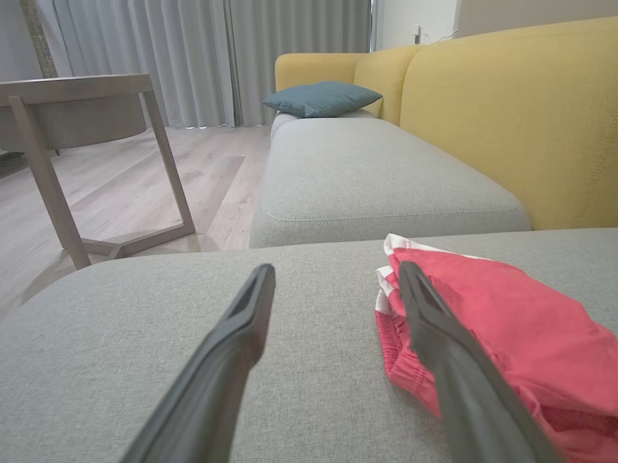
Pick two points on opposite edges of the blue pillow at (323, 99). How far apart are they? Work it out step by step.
True span ~ 65.6 cm
Edges: (262, 101), (381, 98)
Span in pixels = sqrt((381 - 262)**2 + (101 - 98)**2) = 119 px
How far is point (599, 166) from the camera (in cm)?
53.8
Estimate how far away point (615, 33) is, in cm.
50.2
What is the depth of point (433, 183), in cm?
65.7
